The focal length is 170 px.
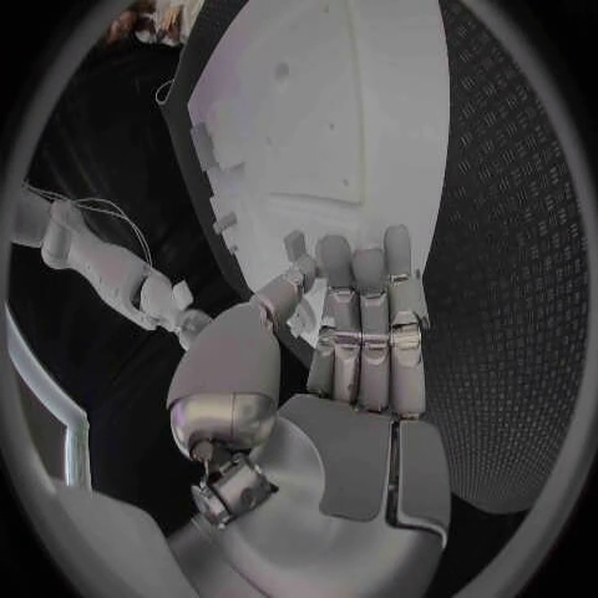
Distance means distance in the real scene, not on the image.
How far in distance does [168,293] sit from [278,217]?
0.264 metres

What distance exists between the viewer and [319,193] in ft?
0.395

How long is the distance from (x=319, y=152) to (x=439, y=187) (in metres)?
0.080

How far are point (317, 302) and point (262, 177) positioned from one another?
138 millimetres

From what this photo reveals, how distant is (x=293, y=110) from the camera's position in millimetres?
94

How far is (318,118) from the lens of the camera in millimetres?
87

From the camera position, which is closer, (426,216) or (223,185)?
(426,216)

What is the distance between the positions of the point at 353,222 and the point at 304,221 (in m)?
0.047

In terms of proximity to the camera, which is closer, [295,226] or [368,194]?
[368,194]

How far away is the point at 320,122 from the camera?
0.088 metres

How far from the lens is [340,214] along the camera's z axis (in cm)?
12.5

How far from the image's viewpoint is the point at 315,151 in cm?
10.2

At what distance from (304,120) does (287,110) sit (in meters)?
0.019

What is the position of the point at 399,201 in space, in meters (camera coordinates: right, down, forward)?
(0.062, -0.050, 0.089)

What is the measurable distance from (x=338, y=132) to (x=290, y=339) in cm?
36.7

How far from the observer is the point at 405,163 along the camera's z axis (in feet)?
0.244

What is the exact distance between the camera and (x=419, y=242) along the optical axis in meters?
0.093

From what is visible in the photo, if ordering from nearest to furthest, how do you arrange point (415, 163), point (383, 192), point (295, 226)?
1. point (415, 163)
2. point (383, 192)
3. point (295, 226)

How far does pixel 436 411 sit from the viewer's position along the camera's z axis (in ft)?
0.488

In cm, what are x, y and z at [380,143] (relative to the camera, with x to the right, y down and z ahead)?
(4.7, -7.5, 7.8)

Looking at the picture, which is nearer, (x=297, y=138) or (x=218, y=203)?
(x=297, y=138)

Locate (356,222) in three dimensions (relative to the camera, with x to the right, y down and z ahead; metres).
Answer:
(0.042, -0.047, 0.119)

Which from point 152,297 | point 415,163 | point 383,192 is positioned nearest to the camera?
point 415,163
